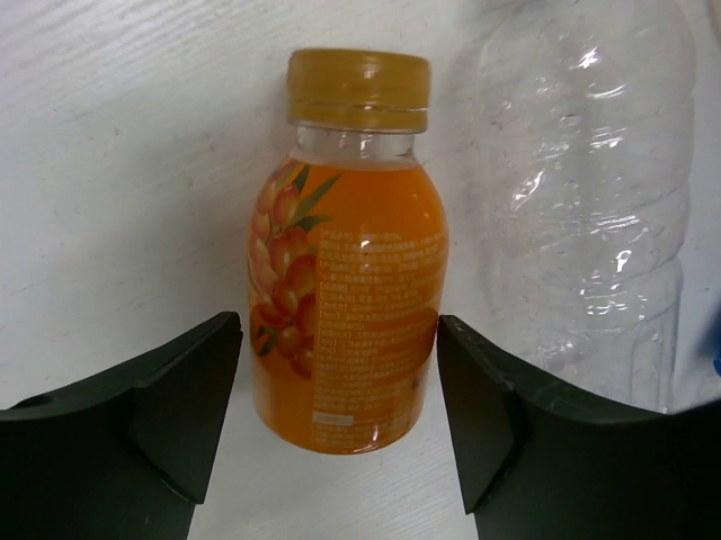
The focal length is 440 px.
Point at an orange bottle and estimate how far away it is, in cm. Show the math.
Pixel: (349, 281)
Edge pixels: (348, 50), (348, 453)
Size in pixels = 453 - 50 = 403 px
Real size ~ 11.3 cm
Distance = focal length * real size / size in pixels = 440 * 11.3 / 403 = 12.3 cm
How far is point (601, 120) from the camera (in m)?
0.180
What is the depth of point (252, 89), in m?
0.146
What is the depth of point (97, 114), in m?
0.139
